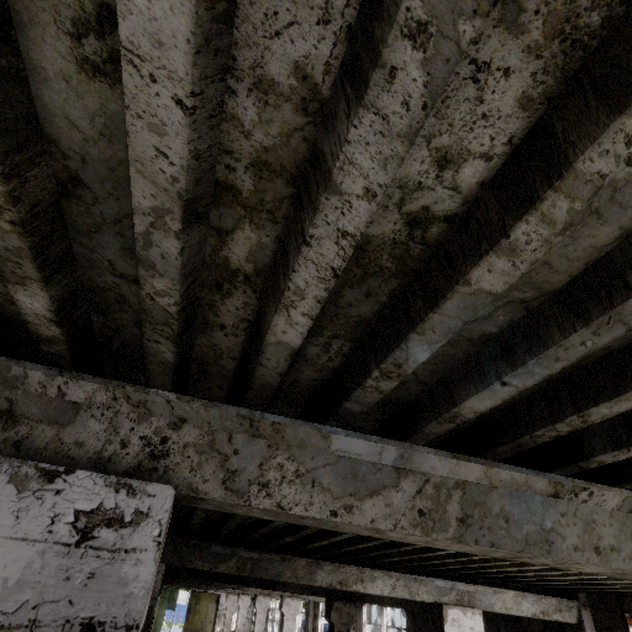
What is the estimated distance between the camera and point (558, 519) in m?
2.20

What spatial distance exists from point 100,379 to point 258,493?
90 centimetres

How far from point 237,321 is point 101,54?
111 centimetres

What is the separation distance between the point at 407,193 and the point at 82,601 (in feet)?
5.90

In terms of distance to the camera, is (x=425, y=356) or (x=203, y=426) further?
(x=203, y=426)

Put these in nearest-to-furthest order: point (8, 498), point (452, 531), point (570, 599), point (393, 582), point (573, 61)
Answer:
point (573, 61)
point (8, 498)
point (452, 531)
point (393, 582)
point (570, 599)

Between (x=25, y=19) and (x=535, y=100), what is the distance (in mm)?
1257

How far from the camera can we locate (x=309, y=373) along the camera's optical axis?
2.21 meters

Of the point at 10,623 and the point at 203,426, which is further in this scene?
the point at 203,426

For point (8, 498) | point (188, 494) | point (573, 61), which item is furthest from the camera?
point (188, 494)

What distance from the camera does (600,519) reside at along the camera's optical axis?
7.46ft

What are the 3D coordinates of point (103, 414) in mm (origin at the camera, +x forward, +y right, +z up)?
(1707, -977, -451)

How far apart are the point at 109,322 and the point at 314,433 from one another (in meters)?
1.18

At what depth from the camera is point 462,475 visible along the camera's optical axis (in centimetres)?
210

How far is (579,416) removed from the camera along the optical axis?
2.02 meters

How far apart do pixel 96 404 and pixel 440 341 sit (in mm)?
1521

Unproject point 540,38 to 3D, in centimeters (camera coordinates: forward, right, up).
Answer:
(97, 49, 61)

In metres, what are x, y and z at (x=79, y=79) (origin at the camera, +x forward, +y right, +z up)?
(1.06, -0.63, 0.63)

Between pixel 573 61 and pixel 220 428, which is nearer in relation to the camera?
pixel 573 61

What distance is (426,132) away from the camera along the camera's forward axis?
3.73 ft

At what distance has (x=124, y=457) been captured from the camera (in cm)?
169

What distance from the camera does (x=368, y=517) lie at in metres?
1.92

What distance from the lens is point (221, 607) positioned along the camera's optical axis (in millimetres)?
34056
